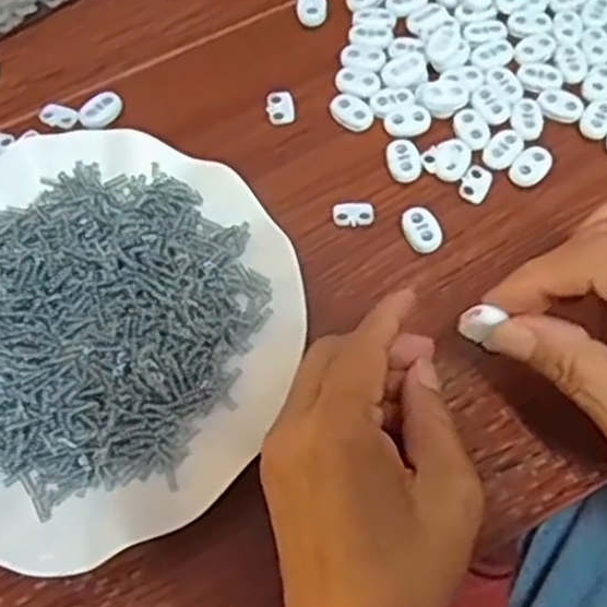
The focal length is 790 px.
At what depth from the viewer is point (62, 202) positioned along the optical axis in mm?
355

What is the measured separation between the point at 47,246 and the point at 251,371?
107 millimetres

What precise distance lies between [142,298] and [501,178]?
0.575 ft

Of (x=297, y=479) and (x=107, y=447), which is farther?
(x=107, y=447)

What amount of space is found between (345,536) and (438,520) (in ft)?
0.108

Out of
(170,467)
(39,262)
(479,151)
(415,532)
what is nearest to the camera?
(415,532)

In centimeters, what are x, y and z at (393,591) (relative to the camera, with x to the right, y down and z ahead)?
(2.8, 9.0, 24.3)

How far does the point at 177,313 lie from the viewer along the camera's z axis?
13.07 inches

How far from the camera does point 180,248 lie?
34.4 cm

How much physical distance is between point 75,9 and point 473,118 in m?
0.222

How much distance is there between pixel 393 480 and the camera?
0.254m

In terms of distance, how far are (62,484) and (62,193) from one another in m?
0.130

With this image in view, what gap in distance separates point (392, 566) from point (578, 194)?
0.210 meters

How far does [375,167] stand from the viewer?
38.3 cm

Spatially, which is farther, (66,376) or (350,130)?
(350,130)

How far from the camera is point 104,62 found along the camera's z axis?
424 mm

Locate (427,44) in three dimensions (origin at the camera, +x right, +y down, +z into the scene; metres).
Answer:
(0.063, -0.131, 0.408)

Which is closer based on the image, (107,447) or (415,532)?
(415,532)

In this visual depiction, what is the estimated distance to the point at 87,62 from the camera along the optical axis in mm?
425

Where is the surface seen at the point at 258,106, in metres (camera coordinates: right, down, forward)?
(-0.022, -0.098, 0.400)

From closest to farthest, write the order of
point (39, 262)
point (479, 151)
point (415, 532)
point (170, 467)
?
point (415, 532) → point (170, 467) → point (39, 262) → point (479, 151)

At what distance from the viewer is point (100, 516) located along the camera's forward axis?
0.295 m

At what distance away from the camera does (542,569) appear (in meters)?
0.440
